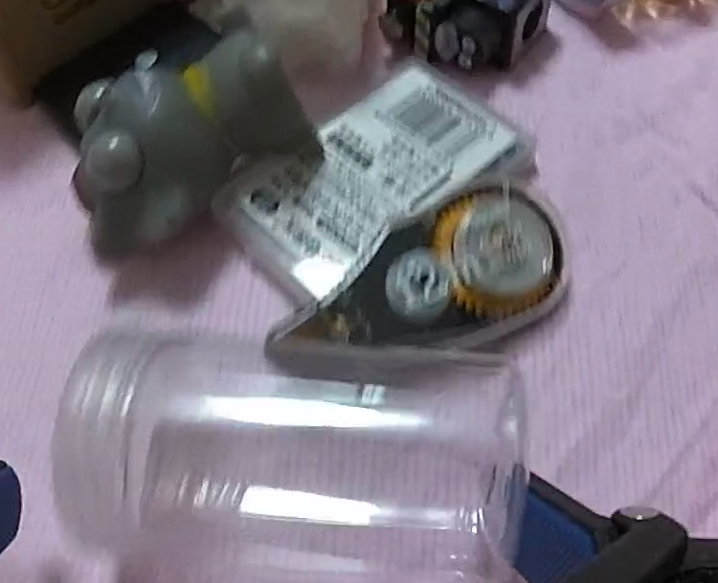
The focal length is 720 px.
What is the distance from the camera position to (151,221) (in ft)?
0.600

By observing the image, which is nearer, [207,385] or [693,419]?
[207,385]

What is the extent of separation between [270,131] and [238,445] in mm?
96

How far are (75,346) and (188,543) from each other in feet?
0.279

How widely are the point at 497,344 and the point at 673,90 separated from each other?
0.126 m

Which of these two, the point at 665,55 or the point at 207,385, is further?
the point at 665,55

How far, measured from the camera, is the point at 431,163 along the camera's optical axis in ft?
0.676

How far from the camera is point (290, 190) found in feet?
0.667

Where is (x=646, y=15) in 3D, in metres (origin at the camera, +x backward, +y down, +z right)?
(-0.256, -0.109, 0.119)

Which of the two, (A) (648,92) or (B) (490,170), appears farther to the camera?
(A) (648,92)

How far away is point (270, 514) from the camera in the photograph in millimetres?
130

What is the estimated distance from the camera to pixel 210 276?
20.1 cm

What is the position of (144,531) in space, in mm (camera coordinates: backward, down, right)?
(-127, 47, -40)

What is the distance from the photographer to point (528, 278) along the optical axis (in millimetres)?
185

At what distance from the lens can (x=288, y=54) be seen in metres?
0.228

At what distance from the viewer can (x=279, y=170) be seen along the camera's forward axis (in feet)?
0.678

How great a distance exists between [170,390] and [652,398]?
0.123 metres

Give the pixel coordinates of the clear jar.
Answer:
(292, 461)
